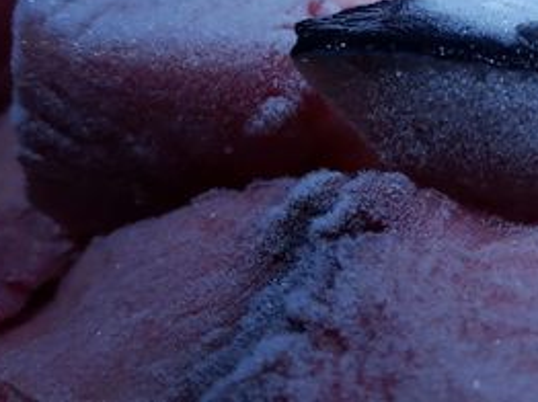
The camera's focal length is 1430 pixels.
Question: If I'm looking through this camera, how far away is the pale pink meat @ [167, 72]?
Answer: approximately 261 mm

